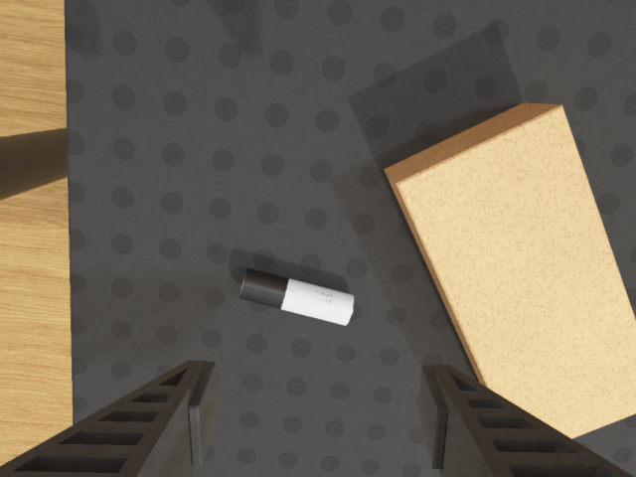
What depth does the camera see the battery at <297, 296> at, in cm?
about 22.7 centimetres
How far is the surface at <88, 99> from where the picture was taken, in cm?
about 21.7 centimetres
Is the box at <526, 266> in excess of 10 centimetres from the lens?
yes
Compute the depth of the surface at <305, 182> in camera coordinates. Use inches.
about 8.9 inches
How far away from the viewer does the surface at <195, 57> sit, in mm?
about 212 millimetres
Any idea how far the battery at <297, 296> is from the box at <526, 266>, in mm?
about 95 millimetres
